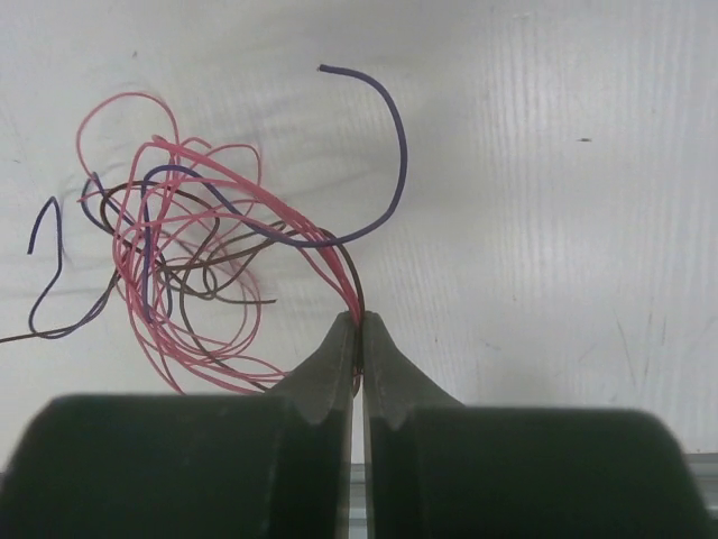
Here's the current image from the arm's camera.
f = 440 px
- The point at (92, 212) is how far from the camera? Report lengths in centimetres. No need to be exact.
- It's about 26cm away.
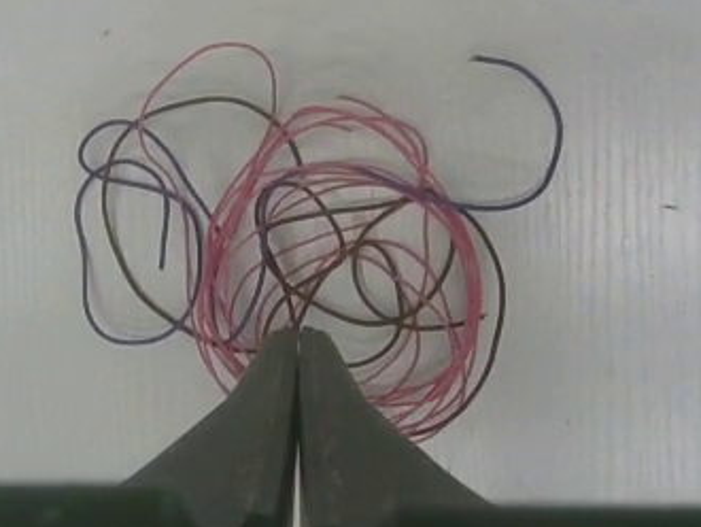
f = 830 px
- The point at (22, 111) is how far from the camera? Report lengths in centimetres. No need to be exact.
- It's about 33cm away.
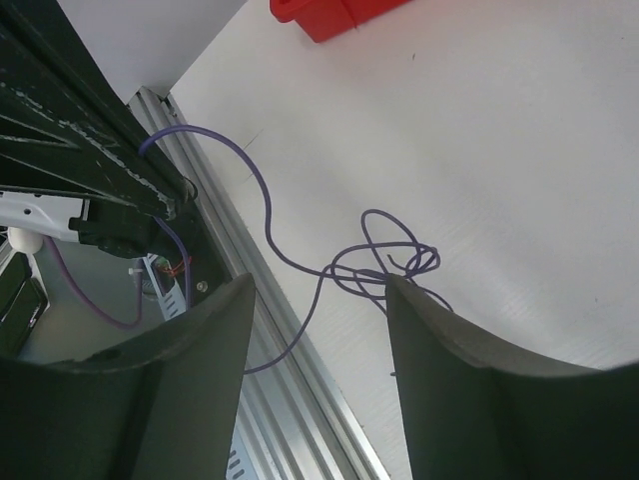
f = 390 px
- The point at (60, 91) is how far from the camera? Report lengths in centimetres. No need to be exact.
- It's about 10cm away.
